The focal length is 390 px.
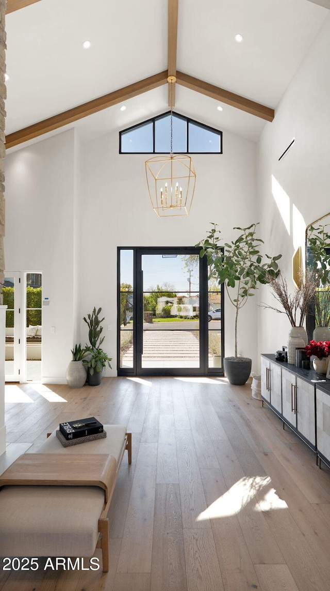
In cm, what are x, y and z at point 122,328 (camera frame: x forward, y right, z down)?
(715, -77, 60)

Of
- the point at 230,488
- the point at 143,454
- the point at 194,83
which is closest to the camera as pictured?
the point at 230,488

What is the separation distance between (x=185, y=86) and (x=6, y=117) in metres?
2.81

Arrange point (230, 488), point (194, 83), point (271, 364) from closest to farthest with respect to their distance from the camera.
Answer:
point (230, 488)
point (271, 364)
point (194, 83)

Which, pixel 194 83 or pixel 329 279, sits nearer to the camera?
pixel 329 279

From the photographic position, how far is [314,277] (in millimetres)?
4160

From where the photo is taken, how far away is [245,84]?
224 inches

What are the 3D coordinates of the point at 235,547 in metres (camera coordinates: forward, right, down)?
(2.15, 0.39, 1.39)

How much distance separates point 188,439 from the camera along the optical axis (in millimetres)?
3842

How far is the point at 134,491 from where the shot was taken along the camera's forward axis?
2807mm

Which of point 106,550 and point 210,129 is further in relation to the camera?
point 210,129

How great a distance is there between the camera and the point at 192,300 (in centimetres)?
712

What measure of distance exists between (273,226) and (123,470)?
14.1 ft

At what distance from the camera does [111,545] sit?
7.16ft

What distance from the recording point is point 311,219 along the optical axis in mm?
4430

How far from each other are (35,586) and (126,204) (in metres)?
6.11

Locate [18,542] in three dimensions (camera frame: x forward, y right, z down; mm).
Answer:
(1832, -690, 1157)

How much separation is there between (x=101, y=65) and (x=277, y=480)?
214 inches

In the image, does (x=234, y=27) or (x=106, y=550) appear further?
(x=234, y=27)

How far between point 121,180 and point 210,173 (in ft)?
5.37

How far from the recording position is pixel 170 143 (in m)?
7.24

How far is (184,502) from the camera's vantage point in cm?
265

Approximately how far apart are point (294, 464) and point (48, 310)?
4.68 m
